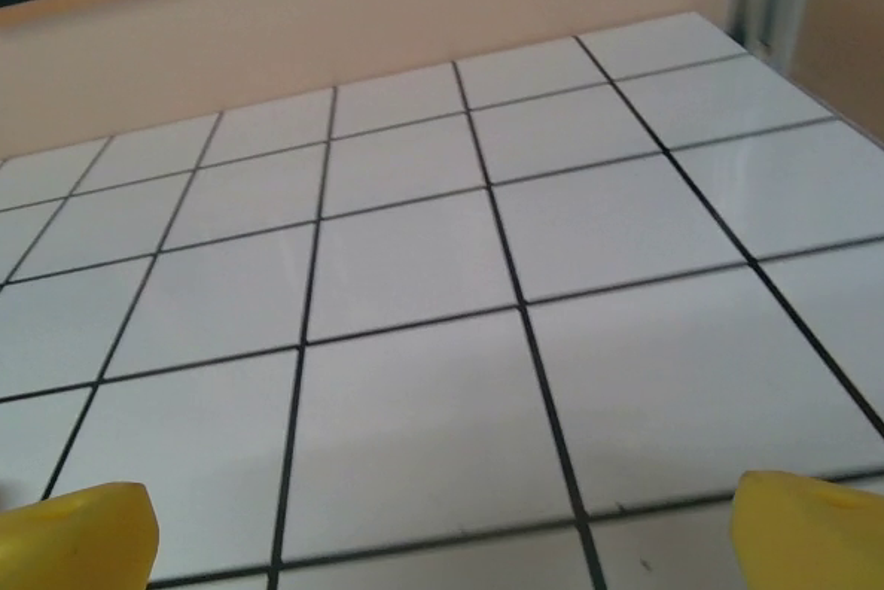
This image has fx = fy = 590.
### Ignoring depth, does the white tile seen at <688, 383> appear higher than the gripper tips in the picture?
Yes.

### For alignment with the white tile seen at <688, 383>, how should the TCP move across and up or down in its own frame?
Shift 9.3 centimeters right and 5.2 centimeters down.

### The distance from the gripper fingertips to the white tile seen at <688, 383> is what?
Close to 15.2 centimeters.

